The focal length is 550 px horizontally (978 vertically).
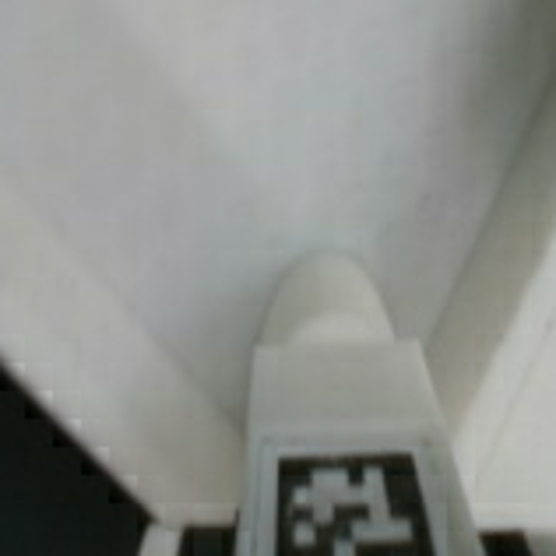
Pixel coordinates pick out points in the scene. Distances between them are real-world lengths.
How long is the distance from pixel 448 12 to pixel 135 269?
77mm

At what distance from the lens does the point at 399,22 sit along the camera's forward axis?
4.72 inches

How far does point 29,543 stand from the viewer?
0.142m

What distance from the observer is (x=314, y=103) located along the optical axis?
12.3 cm

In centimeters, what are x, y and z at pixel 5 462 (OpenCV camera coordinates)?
(-6.5, 2.5, 13.8)

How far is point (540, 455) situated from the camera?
0.108m

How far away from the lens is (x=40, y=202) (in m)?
0.126

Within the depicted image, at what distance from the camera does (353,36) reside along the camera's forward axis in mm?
120

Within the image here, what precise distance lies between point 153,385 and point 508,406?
73 millimetres

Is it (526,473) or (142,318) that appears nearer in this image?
(526,473)

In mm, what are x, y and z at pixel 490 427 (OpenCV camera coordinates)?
(42, 17, 107)

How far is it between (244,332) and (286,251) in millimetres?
15

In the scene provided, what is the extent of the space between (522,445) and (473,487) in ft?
0.035

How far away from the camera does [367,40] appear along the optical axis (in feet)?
0.396

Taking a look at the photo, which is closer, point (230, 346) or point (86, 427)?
point (86, 427)

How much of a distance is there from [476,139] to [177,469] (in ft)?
0.251

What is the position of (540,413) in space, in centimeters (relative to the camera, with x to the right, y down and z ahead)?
(5.1, 1.5, 10.6)

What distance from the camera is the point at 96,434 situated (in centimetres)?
10.7

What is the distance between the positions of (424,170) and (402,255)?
0.039 feet

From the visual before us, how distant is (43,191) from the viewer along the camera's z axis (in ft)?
0.414
